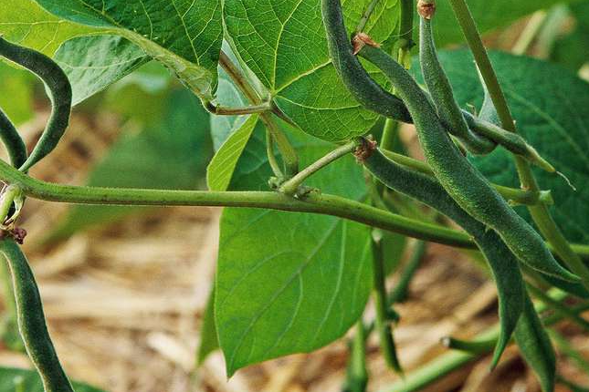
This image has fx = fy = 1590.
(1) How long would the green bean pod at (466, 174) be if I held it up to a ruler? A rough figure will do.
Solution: 6 centimeters
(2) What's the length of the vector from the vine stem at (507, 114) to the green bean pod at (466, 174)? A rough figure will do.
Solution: 2 centimeters
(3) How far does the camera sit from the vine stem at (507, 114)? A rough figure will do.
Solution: 31 centimeters
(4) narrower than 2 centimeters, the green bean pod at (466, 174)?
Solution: yes
